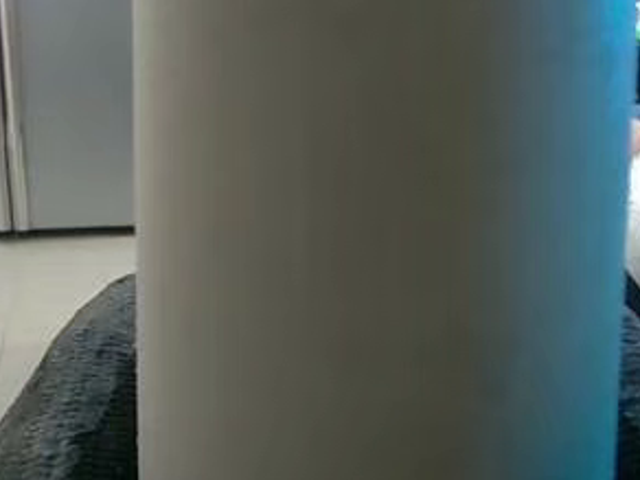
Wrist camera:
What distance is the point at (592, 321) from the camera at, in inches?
It's roughly 2.3 inches from the lens.

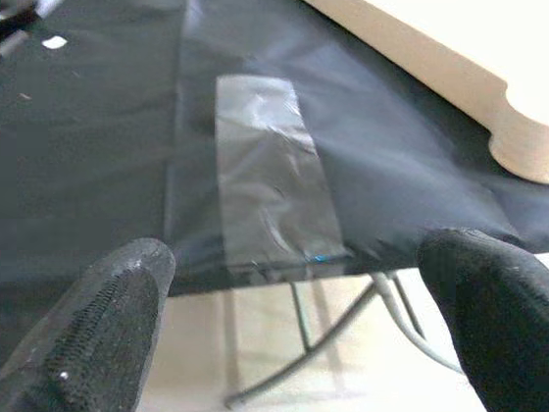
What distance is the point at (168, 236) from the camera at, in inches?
It's roughly 7.1 inches from the lens.

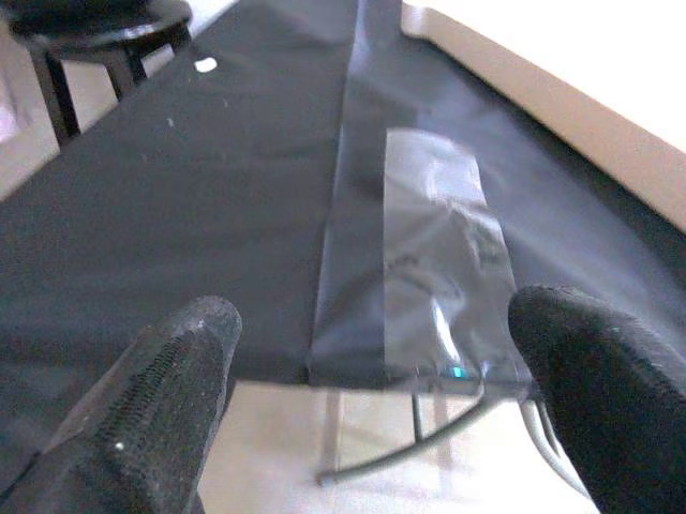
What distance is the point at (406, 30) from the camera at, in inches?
It's roughly 18.8 inches from the lens.

